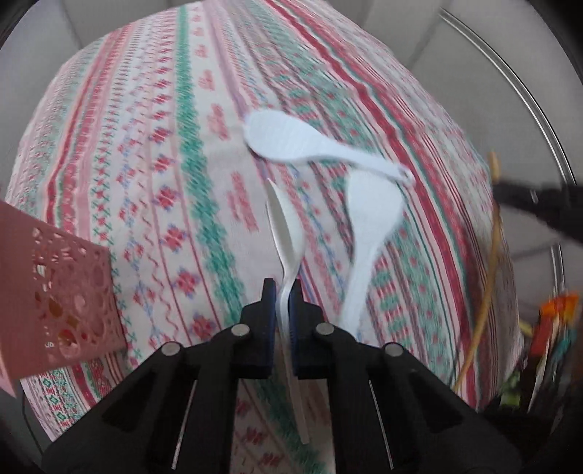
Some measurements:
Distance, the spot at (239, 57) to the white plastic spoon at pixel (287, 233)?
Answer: 7.6 inches
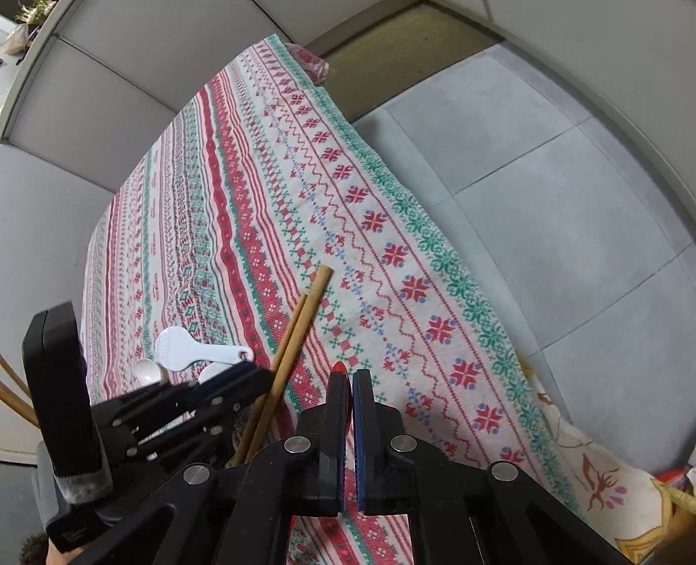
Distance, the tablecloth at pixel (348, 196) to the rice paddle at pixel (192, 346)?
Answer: 7.6 inches
